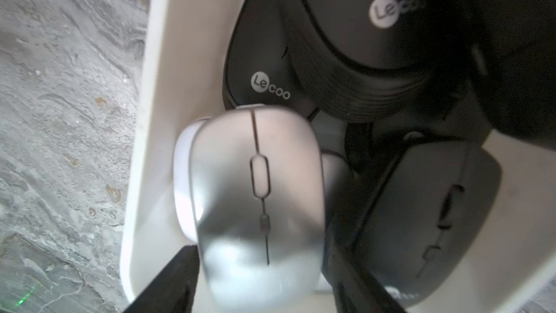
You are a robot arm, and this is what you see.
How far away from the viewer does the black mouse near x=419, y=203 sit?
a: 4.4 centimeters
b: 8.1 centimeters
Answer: b
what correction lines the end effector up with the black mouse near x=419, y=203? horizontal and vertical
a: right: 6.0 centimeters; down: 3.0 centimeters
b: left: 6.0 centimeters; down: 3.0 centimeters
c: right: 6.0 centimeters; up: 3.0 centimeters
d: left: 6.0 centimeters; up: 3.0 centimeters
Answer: c
